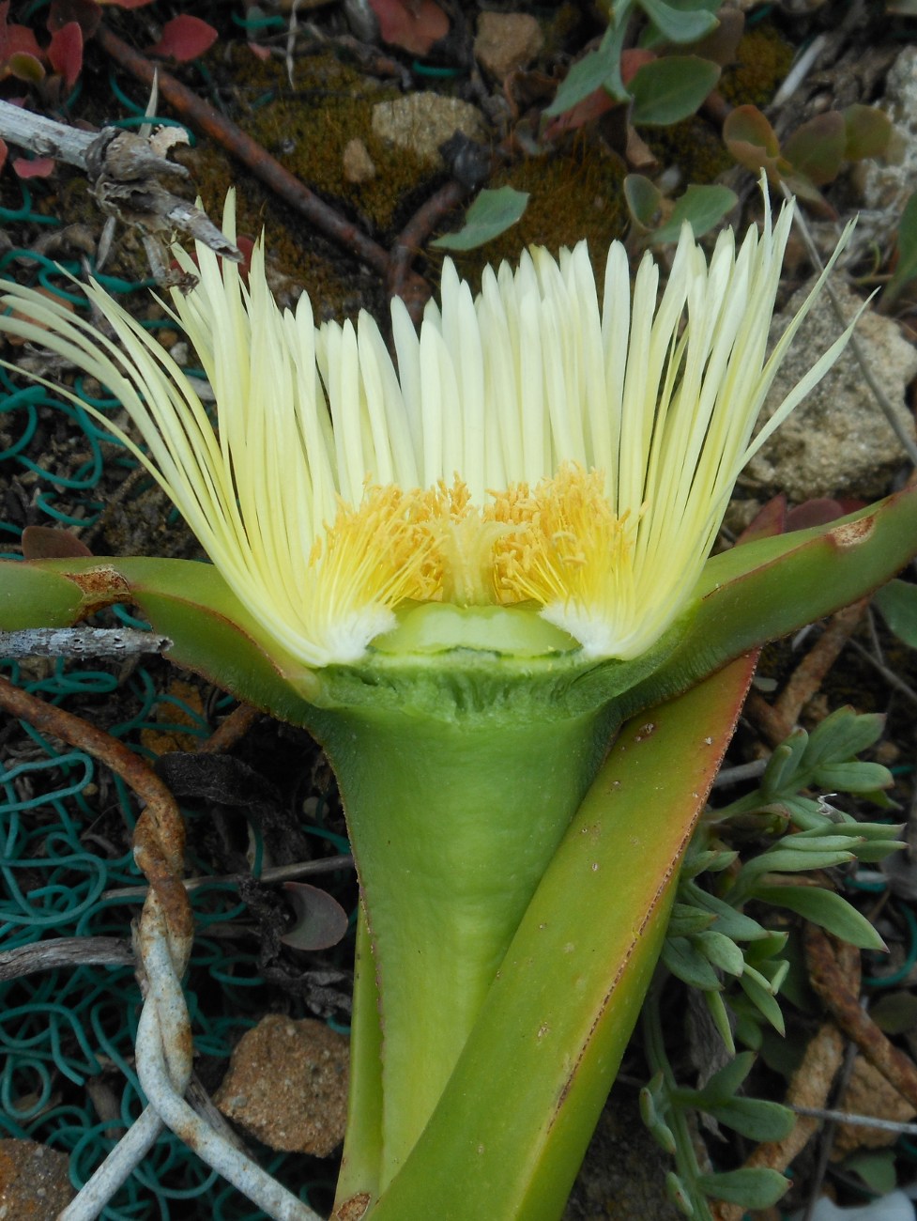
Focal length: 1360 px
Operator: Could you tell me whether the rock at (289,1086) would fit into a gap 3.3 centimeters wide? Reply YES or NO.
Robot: YES
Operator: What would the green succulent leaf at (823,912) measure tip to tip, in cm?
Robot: roughly 1.5 centimeters
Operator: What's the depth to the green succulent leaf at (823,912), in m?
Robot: roughly 0.148 meters
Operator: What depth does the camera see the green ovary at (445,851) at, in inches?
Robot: roughly 5.2 inches
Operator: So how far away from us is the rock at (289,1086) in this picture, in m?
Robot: roughly 0.164 meters
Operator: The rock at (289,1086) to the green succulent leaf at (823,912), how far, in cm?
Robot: roughly 6.7 centimeters
